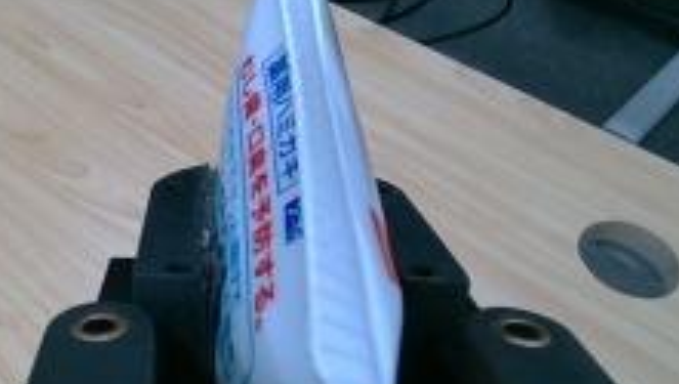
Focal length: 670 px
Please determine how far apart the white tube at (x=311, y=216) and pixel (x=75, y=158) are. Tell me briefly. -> About 342 mm.
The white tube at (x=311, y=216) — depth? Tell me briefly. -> Looks like 71 mm.
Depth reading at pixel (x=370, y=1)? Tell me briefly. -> Depth: 1643 mm.
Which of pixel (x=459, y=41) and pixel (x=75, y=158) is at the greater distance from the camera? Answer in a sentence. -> I'd go with pixel (x=459, y=41).
